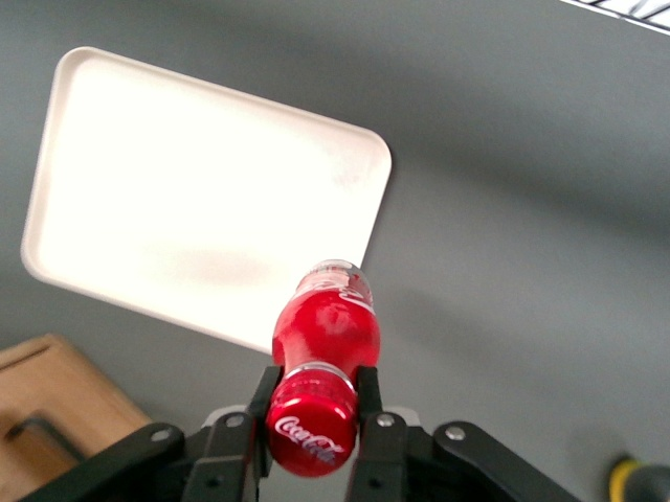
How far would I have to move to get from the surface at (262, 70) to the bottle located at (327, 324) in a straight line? 364 mm.
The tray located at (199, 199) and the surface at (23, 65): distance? 245 mm.
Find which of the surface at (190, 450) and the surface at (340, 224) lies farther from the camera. The surface at (340, 224).
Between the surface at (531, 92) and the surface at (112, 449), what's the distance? 472 mm.
